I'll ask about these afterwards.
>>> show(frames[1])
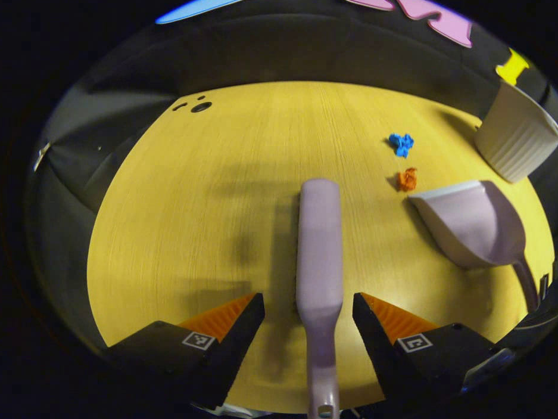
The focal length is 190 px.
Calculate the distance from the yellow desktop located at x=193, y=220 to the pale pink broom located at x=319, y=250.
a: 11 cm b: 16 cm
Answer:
b
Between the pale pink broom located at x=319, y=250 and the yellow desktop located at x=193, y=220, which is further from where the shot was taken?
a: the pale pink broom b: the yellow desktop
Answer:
b
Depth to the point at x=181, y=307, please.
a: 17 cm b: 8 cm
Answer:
a
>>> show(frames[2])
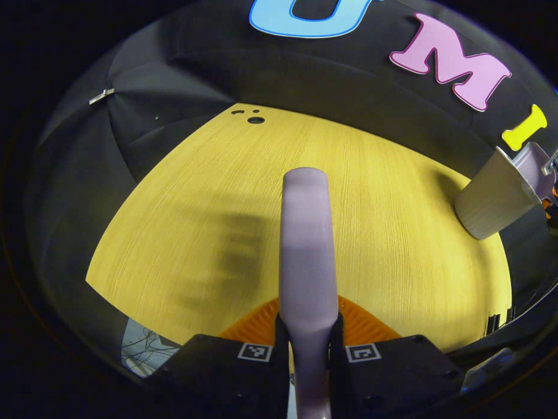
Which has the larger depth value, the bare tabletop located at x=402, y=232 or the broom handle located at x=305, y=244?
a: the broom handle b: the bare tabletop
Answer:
b
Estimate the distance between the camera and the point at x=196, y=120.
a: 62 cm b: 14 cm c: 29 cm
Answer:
a
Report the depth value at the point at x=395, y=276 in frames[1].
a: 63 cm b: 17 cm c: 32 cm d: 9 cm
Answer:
b
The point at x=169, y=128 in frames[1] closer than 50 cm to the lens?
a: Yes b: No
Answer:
a
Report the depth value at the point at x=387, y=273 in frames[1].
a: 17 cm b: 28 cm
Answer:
a
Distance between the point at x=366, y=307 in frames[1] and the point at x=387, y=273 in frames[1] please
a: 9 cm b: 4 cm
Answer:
a
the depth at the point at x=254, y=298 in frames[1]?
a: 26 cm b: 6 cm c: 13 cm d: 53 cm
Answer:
c
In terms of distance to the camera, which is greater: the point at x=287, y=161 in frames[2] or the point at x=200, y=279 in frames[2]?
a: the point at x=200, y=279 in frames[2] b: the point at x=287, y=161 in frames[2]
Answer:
b
